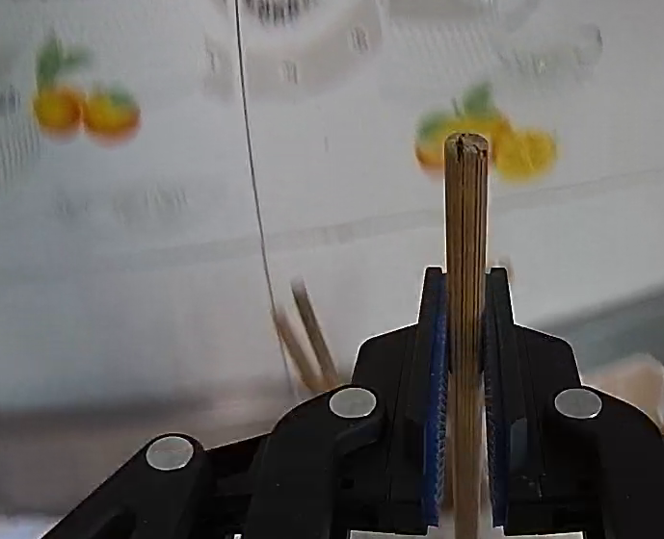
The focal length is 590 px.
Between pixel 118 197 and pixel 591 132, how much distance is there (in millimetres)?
310

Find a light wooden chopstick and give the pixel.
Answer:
(465, 244)

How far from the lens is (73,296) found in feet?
1.185

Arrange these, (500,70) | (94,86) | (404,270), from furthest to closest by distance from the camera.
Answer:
(404,270), (500,70), (94,86)

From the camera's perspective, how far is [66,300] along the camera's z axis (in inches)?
14.25

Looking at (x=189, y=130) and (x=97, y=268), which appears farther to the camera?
(x=97, y=268)

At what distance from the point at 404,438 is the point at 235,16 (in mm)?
272

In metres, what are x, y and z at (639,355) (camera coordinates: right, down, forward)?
(0.248, 0.082, 0.446)

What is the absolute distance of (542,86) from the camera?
1.136 feet

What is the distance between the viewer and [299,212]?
14.14 inches

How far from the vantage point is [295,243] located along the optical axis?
369 millimetres

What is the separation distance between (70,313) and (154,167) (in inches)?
4.67

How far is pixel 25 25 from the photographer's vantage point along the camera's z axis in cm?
27.8

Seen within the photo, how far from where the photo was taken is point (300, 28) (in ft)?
1.002

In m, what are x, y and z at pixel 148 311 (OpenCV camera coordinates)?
(-0.119, 0.031, 0.375)

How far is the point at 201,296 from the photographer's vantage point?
0.376 metres

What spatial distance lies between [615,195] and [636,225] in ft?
0.126

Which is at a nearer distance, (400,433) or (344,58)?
(400,433)
